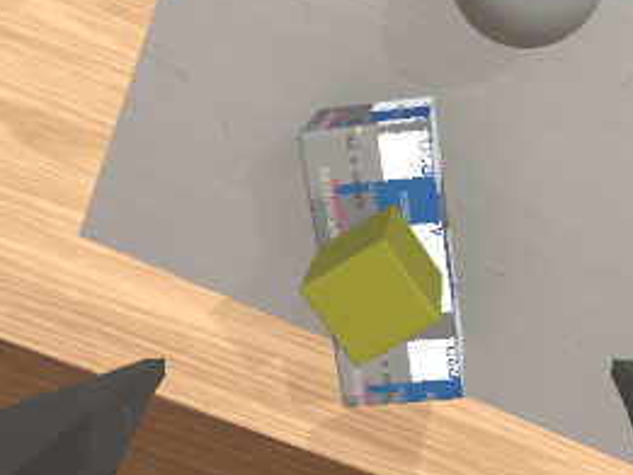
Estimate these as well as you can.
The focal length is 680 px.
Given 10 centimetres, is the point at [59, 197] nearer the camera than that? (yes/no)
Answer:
No
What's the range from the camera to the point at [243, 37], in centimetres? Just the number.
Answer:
21.3
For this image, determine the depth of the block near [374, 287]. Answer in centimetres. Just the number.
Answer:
17.2
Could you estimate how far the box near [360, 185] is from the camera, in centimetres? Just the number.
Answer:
19.0
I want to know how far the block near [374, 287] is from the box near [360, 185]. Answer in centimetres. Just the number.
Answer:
3.2
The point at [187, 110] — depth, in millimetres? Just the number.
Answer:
227
